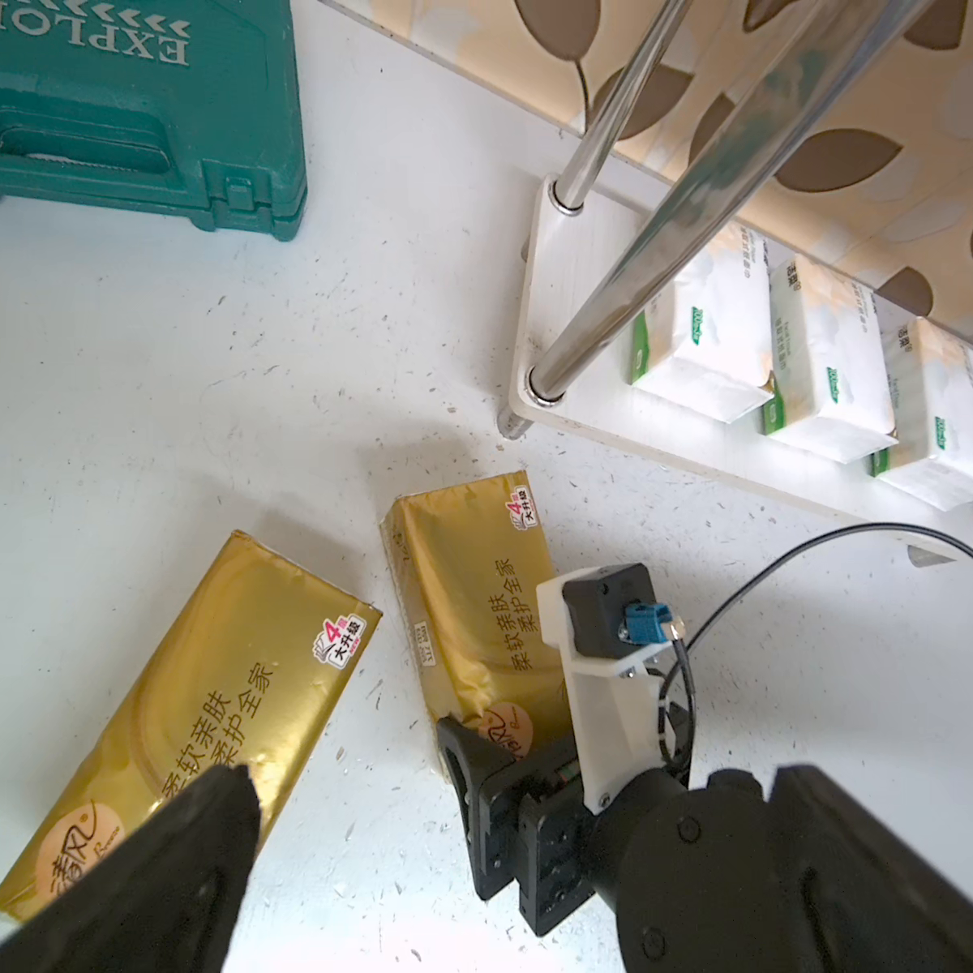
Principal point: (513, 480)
**Question:** Using the camera's axis convention (x right, y up, z backward), give the vector in centimetres that goes from the gripper's fingertips to the white tissue pack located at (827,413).
**Answer:** (22.5, 9.9, -29.4)

